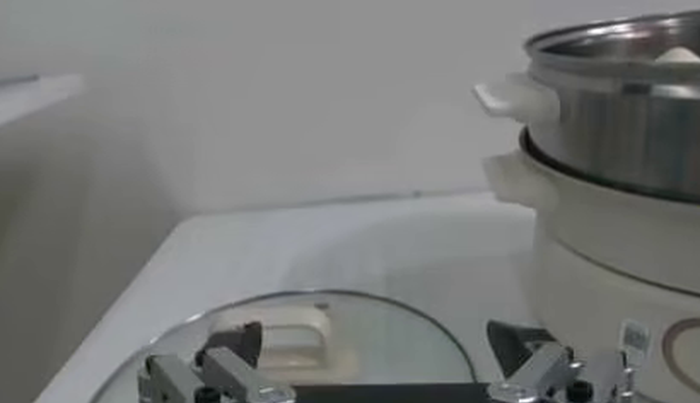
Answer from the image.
pixel (x=468, y=250) compared to the cover @ (x=292, y=332), nearer ... The cover @ (x=292, y=332).
pixel (x=647, y=106) distance from pixel (x=31, y=64) ... 699 mm.
measured depth of pixel (x=390, y=26) ... 675 mm.
pixel (x=113, y=36) range from camera ... 684 mm.
pixel (x=272, y=301) camera range ... 532 mm.
pixel (x=50, y=402) z distance from camera ... 433 mm.
